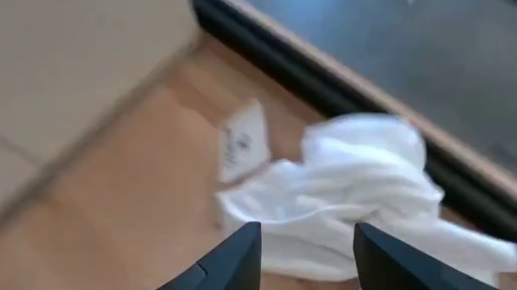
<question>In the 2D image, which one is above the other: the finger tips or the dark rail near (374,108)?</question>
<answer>the dark rail near (374,108)</answer>
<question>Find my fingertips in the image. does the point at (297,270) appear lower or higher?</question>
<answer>lower</answer>
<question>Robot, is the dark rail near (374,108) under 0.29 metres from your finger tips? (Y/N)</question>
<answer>Y</answer>
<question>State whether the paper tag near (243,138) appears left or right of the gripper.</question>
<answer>left</answer>
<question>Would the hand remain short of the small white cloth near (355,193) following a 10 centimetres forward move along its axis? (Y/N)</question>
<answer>N</answer>
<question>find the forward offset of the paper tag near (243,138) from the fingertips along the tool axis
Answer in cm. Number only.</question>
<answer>12.3</answer>
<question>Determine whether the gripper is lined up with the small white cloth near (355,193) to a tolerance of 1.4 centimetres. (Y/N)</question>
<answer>N</answer>
